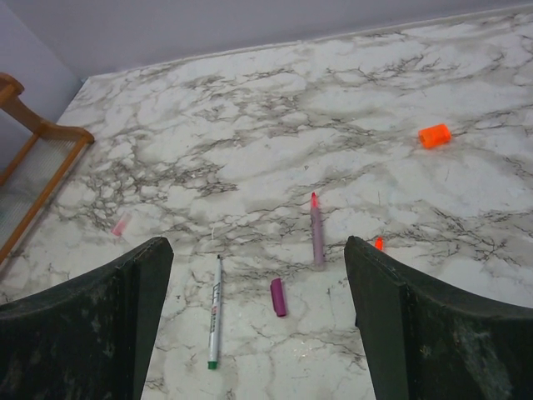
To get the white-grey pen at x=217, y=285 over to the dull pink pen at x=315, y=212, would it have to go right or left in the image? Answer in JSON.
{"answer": "right"}

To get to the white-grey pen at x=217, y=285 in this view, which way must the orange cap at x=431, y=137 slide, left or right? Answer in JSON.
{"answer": "left"}

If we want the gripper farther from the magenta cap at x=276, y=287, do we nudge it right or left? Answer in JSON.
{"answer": "left"}

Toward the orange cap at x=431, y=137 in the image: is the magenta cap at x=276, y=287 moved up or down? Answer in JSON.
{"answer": "up"}

